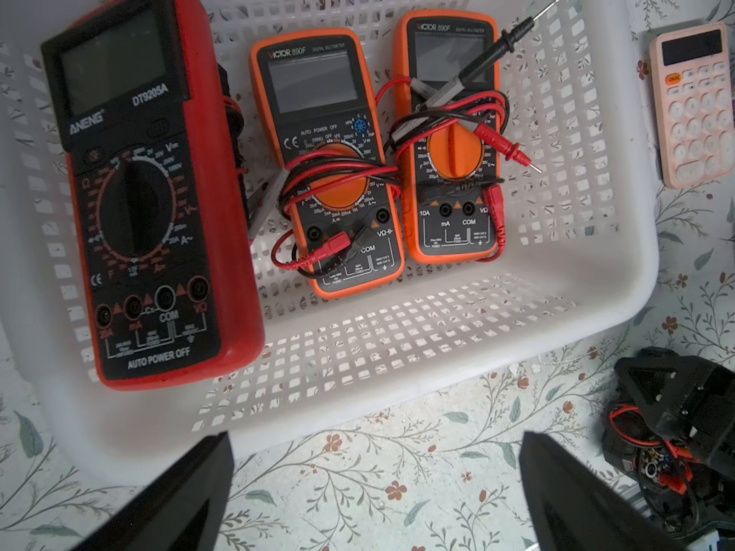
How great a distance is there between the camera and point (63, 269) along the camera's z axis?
0.501ft

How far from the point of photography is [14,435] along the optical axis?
23.4cm

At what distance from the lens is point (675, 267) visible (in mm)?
315

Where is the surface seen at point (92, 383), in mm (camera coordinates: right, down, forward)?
(-135, 50, 154)

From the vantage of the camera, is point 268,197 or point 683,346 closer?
point 268,197

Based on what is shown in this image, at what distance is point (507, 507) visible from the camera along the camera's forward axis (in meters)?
0.30

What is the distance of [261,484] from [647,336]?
397mm

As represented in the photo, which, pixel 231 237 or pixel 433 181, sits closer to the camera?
pixel 231 237

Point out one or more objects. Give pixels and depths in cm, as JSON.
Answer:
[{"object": "low white perforated plastic basket", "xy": [600, 306], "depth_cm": 20.4}, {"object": "red-cased multimeter", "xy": [146, 200], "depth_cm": 14.9}, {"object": "orange multimeter", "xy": [336, 162], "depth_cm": 20.9}]

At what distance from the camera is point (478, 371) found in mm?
176

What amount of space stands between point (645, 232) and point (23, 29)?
367 mm

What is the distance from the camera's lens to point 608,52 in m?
0.19

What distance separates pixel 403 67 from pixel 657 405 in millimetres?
338

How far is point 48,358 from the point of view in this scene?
14.3 cm

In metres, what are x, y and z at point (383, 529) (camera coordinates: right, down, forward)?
(0.015, 0.215, 0.280)

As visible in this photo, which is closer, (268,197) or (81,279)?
(81,279)

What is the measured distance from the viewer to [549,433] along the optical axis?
0.990 feet

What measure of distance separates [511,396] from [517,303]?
109 millimetres
